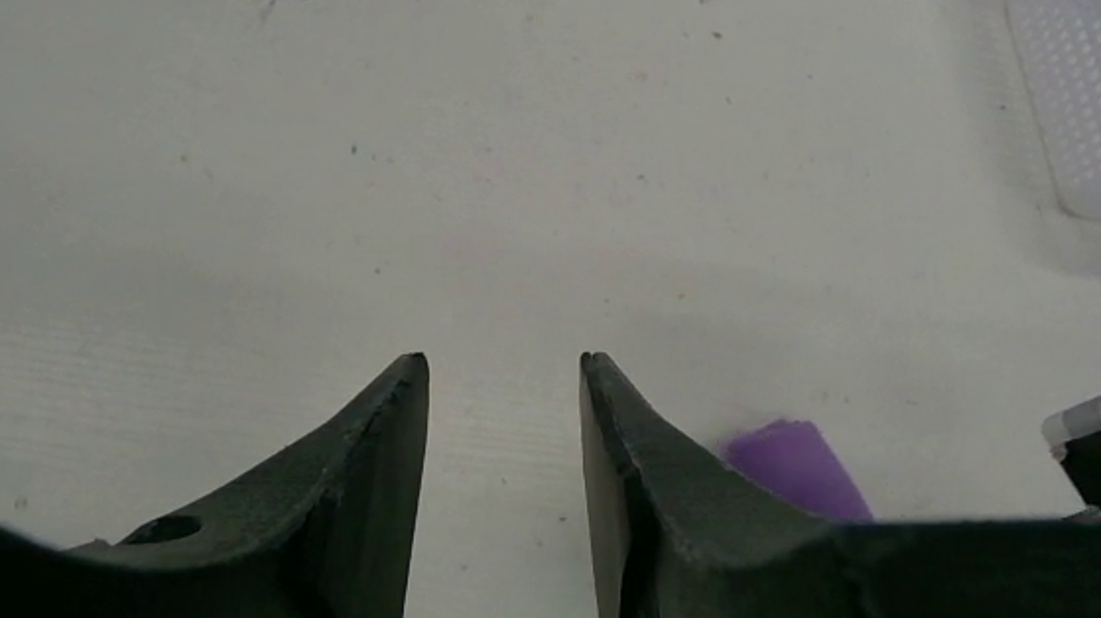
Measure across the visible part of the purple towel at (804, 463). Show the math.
Actual span ≈ 6.1 cm
Edges: (748, 433), (862, 496)
Apparent span = sqrt((862 - 748)^2 + (496 - 433)^2) = 130 px
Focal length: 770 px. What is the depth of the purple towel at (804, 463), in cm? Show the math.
Depth = focal length * actual span / apparent span = 770 * 6.1 / 130 = 36.1 cm
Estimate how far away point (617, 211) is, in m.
0.42
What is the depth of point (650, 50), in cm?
46.8
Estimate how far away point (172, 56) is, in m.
0.36
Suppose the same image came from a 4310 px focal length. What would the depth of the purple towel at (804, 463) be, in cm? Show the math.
Depth = focal length * actual span / apparent span = 4310 * 6.1 / 130 = 202.2 cm
